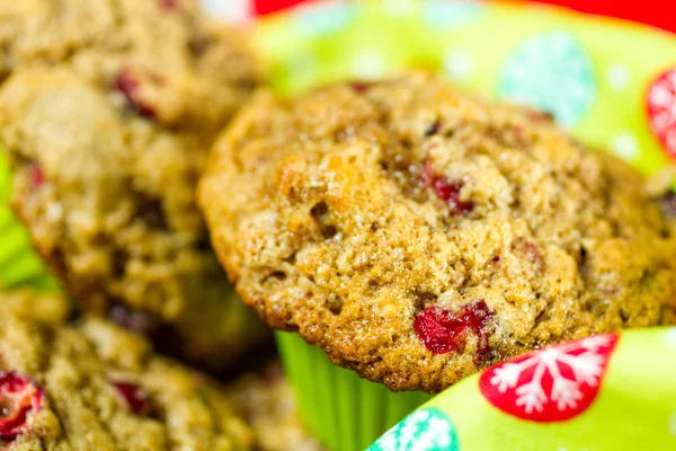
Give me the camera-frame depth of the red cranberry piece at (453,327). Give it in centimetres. 16.4 centimetres
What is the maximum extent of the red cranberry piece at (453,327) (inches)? 0.5 inches
